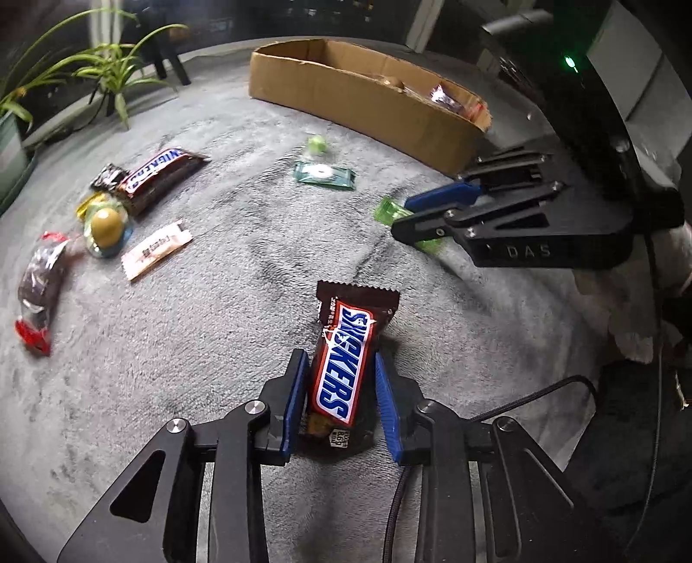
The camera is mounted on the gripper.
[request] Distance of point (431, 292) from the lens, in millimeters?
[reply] around 161 mm
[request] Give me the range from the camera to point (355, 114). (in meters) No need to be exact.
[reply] around 0.22 m
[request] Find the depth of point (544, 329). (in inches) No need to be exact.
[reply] around 7 in
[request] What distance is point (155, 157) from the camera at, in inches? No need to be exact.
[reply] around 6 in
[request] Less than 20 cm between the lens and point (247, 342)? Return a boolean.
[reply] true
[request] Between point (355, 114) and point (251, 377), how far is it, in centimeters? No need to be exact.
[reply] around 24 cm
